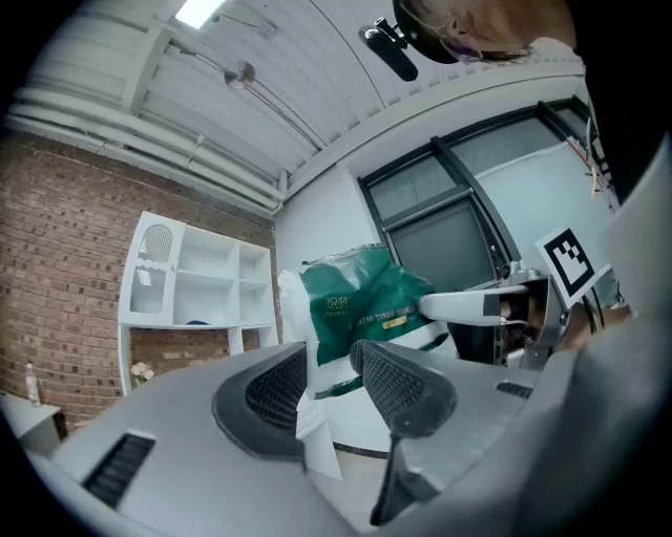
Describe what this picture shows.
A wide-angle view from a gripper shows its dark jaws in front of a green bag, with a white shelved cabinet against a brick wall, dark-framed windows and part of a person's head at the top.
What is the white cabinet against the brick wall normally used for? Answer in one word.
Storage
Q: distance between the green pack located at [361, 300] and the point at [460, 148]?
2.00 metres
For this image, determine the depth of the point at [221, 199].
1.34 metres
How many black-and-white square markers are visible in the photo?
There is one black-and-white square marker.
